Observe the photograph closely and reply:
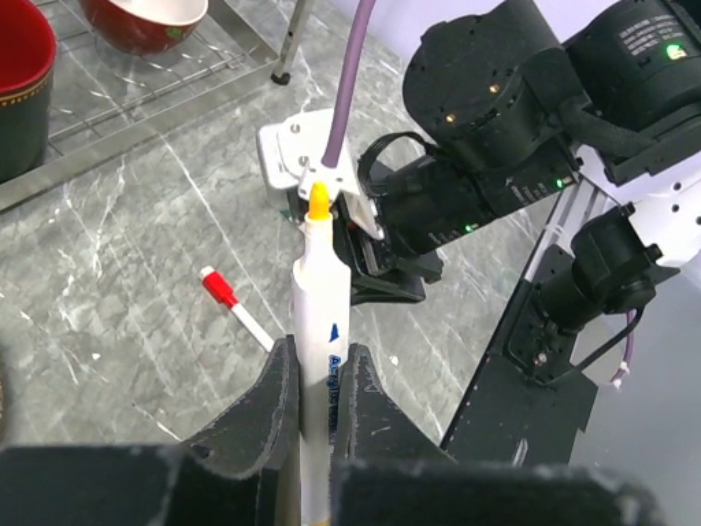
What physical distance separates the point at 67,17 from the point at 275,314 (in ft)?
1.227

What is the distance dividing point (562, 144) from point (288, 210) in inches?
5.80

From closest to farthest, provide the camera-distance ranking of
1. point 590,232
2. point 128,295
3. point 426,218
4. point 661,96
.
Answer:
point 661,96, point 426,218, point 128,295, point 590,232

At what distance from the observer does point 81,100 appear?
496mm

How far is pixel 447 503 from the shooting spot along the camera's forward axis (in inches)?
1.22

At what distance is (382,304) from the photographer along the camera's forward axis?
1.677ft

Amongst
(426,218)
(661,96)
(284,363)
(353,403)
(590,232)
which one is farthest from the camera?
(590,232)

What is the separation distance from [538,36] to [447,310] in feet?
1.133

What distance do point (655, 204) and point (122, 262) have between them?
0.458 meters

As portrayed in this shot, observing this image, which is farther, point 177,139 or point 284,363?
point 177,139

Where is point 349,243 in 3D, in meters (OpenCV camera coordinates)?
(0.000, -0.011, 0.320)

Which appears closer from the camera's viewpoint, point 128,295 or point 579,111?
point 579,111

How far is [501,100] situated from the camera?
0.232m

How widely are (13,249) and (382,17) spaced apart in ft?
2.022

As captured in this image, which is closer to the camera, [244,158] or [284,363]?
[284,363]

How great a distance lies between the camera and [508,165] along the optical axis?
0.269 metres

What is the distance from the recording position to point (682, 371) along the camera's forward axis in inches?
25.34

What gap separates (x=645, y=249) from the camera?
18.69 inches

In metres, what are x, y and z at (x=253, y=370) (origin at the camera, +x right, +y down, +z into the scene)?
(-0.076, 0.085, 0.421)

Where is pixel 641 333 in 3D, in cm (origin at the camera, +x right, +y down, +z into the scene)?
(35.9, 8.7, 65.2)

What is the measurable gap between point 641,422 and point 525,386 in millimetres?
157

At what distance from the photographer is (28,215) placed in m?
0.415

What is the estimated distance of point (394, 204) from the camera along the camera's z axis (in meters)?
0.330
